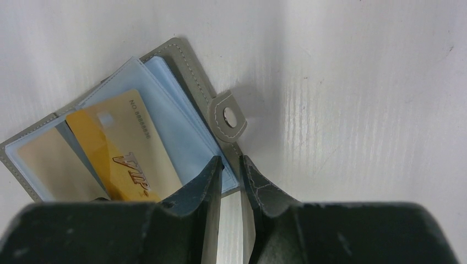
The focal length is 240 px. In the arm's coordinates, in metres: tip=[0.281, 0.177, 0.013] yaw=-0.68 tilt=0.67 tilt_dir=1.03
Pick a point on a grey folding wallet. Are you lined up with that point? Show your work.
Grey folding wallet: at (218, 109)
Spot straight below the gripper: (230, 156)
Offset right in the image ≈ -0.007 m
Offset up in the image ≈ 0.032 m
Image right, in the arm's axes = (cos(yaw), sin(yaw)) = (cos(-0.68), sin(-0.68)) = (0.778, -0.629)
Image up, in the arm's axes = (-sin(yaw), cos(yaw)) = (0.629, 0.778)
Move = offset right × image right + offset up × image up = -0.007 × (0.778, -0.629) + 0.032 × (0.629, 0.778) = (0.015, 0.029) m
Goal = tip + move = (0.281, 0.177) + (0.015, 0.029) = (0.296, 0.206) m
Length of the move = √(0.015² + 0.029²) = 0.033 m
Lined up (within 0.02 m)? 0.033 ≥ 0.02, so no
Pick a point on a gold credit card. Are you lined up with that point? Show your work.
Gold credit card: at (112, 127)
Spot straight below the gripper: (230, 156)
Offset right in the image ≈ -0.073 m
Offset up in the image ≈ 0.019 m
Image right, in the arm's axes = (cos(yaw), sin(yaw)) = (cos(-0.68), sin(-0.68)) = (0.778, -0.629)
Image up, in the arm's axes = (-sin(yaw), cos(yaw)) = (0.629, 0.778)
Move = offset right × image right + offset up × image up = -0.073 × (0.778, -0.629) + 0.019 × (0.629, 0.778) = (-0.045, 0.061) m
Goal = tip + move = (0.281, 0.177) + (-0.045, 0.061) = (0.236, 0.238) m
Length of the move = √((-0.045)² + 0.061²) = 0.076 m
Lined up (within 0.02 m)? 0.076 ≥ 0.02, so no
